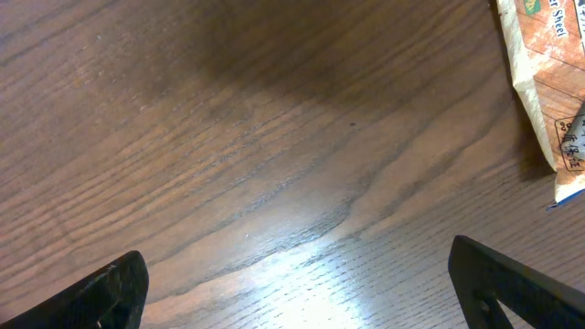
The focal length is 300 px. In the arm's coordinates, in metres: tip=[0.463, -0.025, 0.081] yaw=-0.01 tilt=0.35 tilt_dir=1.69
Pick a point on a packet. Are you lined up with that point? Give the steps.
Packet: at (543, 23)
Spot straight below the gripper: (297, 208)
Error right in the image: about 0.121 m
Error up in the image: about 0.100 m
Image right, in the arm's axes = (cos(yaw), sin(yaw)) = (cos(-0.01), sin(-0.01)) = (1.000, -0.010)
Image up, in the arm's axes = (-sin(yaw), cos(yaw)) = (0.010, 1.000)
Move = error right * image right + error up * image up = 0.121 * (1.000, -0.010) + 0.100 * (0.010, 1.000) = (0.122, 0.099) m
New position = tip + move = (0.463, -0.025) + (0.122, 0.099) = (0.585, 0.074) m
Length of the move = sqrt(0.122^2 + 0.099^2) = 0.157 m
Lined up (within 0.02 m)? 0.157 >= 0.02, so no
